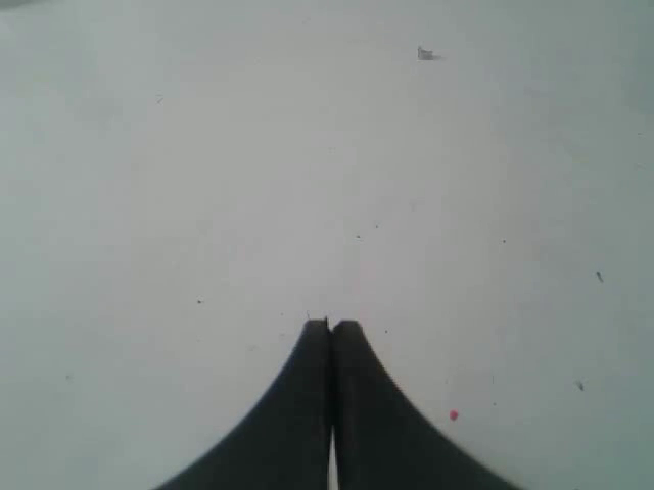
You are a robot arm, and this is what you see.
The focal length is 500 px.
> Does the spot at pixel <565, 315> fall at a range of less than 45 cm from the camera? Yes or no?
Yes.
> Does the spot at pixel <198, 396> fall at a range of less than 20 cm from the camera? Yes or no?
No.
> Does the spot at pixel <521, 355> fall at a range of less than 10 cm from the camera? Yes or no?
No.
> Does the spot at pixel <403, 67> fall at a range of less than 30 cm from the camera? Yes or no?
No.
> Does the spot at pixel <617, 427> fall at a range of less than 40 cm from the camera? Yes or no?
Yes.
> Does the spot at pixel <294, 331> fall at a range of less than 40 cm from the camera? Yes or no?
Yes.
